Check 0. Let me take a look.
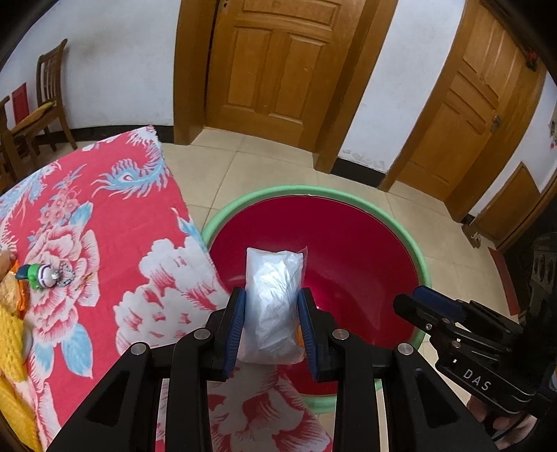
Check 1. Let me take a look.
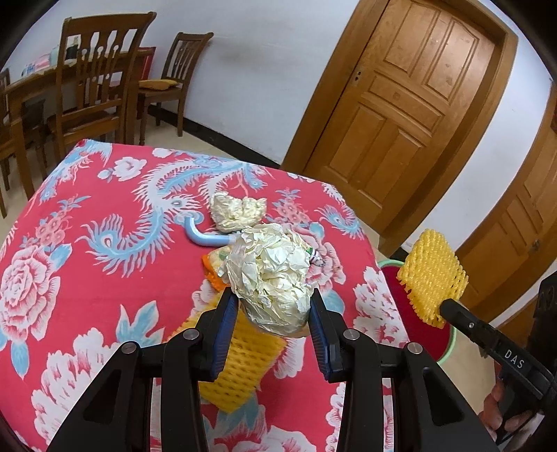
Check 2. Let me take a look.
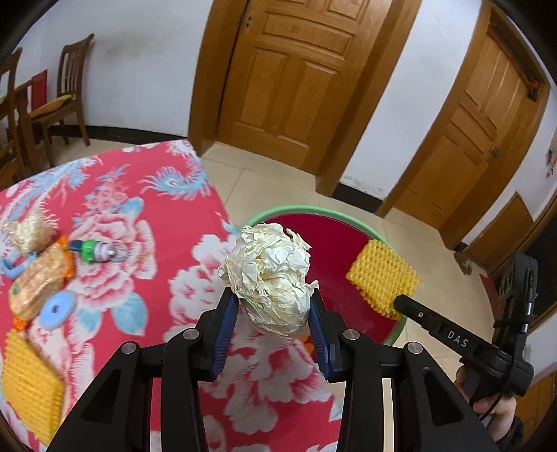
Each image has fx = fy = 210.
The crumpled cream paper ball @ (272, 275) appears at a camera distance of 10.4 cm.
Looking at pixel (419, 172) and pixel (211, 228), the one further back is pixel (419, 172).
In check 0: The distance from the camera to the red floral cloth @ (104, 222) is 15.0 cm.
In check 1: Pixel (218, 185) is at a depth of 32.4 cm.
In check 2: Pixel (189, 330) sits 7.7 cm from the camera.
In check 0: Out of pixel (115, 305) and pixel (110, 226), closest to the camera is pixel (115, 305).
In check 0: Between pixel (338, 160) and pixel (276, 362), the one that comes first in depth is pixel (276, 362).
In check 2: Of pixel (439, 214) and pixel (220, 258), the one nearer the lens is pixel (220, 258).
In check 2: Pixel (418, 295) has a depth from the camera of 101.4 cm.
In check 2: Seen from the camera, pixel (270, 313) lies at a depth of 10.6 cm.
